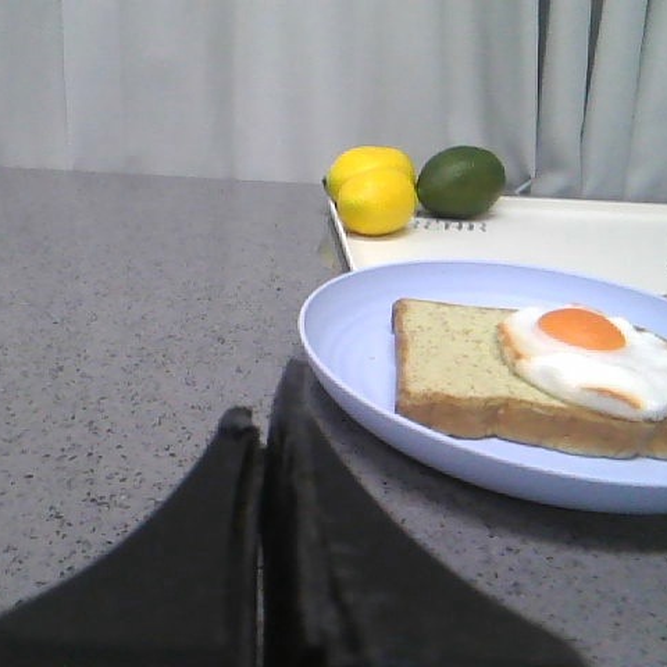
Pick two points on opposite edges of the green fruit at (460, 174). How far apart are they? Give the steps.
Actual size ≈ 6.6 cm
Edge pixels: (460, 146), (460, 218)
Size in pixels = 218 − 146 = 72 px
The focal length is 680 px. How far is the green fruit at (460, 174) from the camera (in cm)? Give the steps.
Depth = focal length × actual size / size in pixels = 680 × 6.6 / 72 = 62.3 cm
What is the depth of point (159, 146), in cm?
75.9
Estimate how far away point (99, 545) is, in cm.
22.7
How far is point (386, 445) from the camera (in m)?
0.292
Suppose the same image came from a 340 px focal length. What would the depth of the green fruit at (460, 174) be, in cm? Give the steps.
Depth = focal length × actual size / size in pixels = 340 × 6.6 / 72 = 31.2 cm
